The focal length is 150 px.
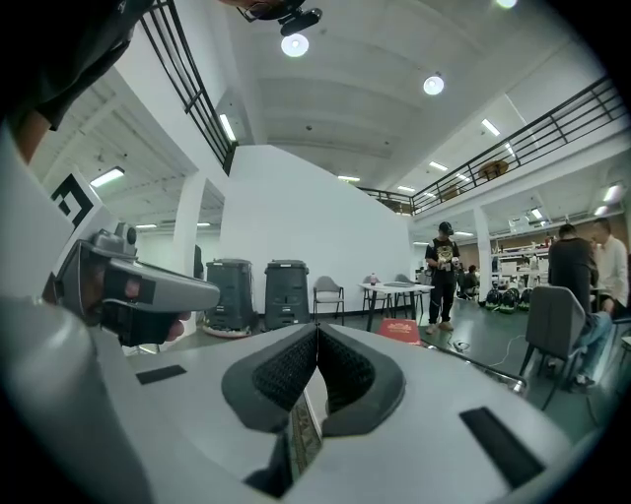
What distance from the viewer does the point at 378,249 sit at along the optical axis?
2878mm

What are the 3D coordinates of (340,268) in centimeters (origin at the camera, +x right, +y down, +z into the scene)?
(43.7, 31.6, 268.1)

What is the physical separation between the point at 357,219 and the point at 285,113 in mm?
4481

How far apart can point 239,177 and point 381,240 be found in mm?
3155

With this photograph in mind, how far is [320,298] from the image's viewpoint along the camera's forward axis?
238.3cm

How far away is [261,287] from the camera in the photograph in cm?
241.7

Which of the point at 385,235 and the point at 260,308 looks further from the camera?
the point at 385,235

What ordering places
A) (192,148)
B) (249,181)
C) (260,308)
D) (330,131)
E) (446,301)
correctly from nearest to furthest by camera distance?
(192,148), (446,301), (260,308), (249,181), (330,131)

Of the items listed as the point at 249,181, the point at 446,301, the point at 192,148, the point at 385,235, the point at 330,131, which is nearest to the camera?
the point at 192,148

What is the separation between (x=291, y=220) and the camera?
263.0 cm

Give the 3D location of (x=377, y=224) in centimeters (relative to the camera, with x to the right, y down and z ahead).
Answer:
(125.3, -54.3, 293.8)

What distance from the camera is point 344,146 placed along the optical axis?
5.256m

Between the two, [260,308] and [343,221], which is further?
[343,221]

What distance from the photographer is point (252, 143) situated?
13.142ft

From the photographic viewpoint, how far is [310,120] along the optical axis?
4.165 meters

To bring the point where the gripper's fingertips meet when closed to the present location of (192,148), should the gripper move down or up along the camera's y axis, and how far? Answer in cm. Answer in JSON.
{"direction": "up", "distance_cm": 145.6}

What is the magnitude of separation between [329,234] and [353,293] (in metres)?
1.182

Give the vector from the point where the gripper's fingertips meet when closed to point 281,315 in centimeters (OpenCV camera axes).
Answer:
(-44.1, 76.9, 167.1)

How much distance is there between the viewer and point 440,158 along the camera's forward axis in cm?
442.4

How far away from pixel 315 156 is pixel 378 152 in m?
2.664

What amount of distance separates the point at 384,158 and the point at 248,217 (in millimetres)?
6320

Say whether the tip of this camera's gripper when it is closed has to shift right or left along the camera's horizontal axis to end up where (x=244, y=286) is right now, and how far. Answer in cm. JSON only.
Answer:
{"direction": "left", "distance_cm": 97.7}

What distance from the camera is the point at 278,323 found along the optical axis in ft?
5.772

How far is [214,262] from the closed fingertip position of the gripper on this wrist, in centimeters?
204.9

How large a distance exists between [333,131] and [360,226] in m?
4.313

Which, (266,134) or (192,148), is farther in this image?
(266,134)

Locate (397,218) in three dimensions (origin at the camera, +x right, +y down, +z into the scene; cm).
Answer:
(183.5, -74.9, 308.5)
